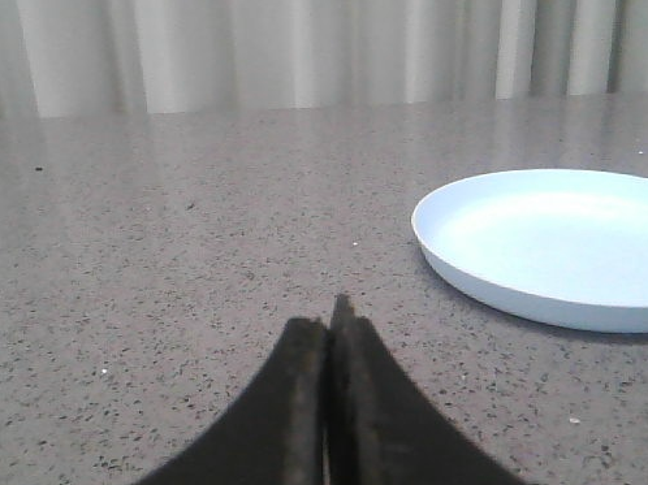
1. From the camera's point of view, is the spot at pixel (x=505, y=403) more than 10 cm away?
yes
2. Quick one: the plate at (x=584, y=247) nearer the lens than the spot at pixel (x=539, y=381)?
no
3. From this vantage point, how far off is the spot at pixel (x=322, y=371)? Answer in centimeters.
10.2 cm
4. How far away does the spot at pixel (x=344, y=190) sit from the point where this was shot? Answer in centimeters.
47.6 cm
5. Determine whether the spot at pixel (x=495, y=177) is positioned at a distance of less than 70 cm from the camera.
yes
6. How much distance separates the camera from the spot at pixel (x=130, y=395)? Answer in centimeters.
26.3 cm
